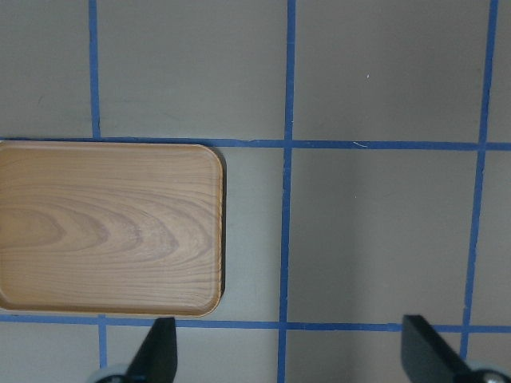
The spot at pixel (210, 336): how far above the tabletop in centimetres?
0.0cm
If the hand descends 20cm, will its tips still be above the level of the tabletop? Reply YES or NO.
YES
